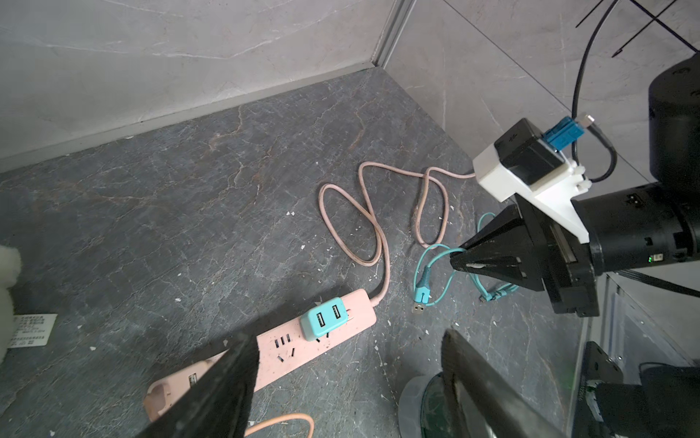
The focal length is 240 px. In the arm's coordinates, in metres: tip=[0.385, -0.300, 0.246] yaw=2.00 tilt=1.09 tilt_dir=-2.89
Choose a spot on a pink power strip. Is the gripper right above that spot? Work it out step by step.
Pink power strip: at (285, 349)
Spot straight below the gripper: (285, 371)
Offset right in the image ≈ -0.003 m
Offset up in the image ≈ 0.019 m
Image right, in the arm's axes = (cos(yaw), sin(yaw)) = (cos(2.00), sin(2.00)) = (-0.416, 0.909)
Image up, in the arm's axes = (-sin(yaw), cos(yaw)) = (-0.909, -0.416)
Move = offset right * image right + offset up * image up = -0.003 * (-0.416, 0.909) + 0.019 * (-0.909, -0.416) = (-0.016, -0.011) m
Target = tip + move = (0.385, -0.300) + (-0.016, -0.011) = (0.369, -0.311) m
Distance to move = sqrt((-0.016)^2 + (-0.011)^2) = 0.019 m
Lined up (within 0.02 m)? 0.019 < 0.02, so yes
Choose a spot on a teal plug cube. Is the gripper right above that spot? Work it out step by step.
Teal plug cube: at (326, 317)
Spot straight below the gripper: (285, 371)
Offset right in the image ≈ 0.028 m
Offset up in the image ≈ 0.042 m
Image right, in the arm's axes = (cos(yaw), sin(yaw)) = (cos(2.00), sin(2.00)) = (-0.416, 0.909)
Image up, in the arm's axes = (-sin(yaw), cos(yaw)) = (-0.909, -0.416)
Move = offset right * image right + offset up * image up = 0.028 * (-0.416, 0.909) + 0.042 * (-0.909, -0.416) = (-0.050, 0.008) m
Target = tip + move = (0.385, -0.300) + (-0.050, 0.008) = (0.335, -0.292) m
Distance to move = sqrt((-0.050)^2 + 0.008^2) = 0.051 m
Lined up (within 0.02 m)? 0.051 >= 0.02, so no
